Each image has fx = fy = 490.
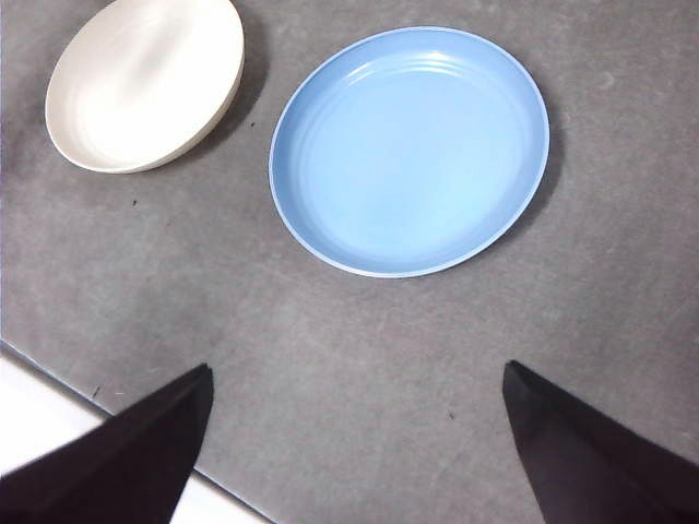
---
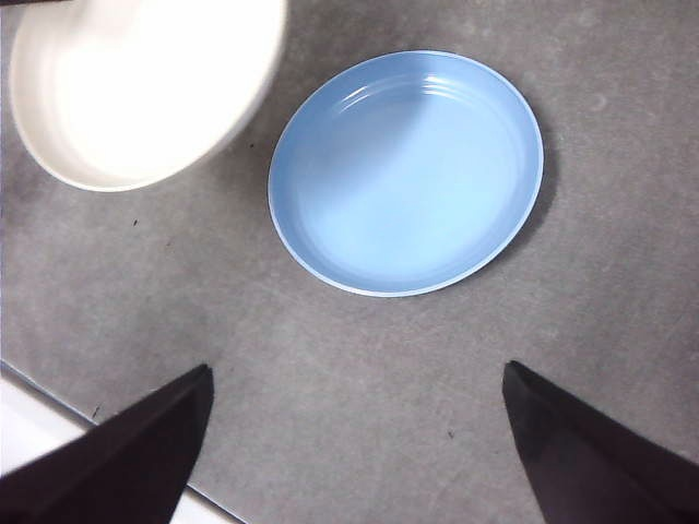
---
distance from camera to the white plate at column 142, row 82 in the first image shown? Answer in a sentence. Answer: The image puts the white plate at column 142, row 82 in the first image shown at a depth of 46.1 cm.
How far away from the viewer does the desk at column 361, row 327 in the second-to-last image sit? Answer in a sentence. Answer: The z-distance from the camera to the desk at column 361, row 327 in the second-to-last image is 34.3 cm.
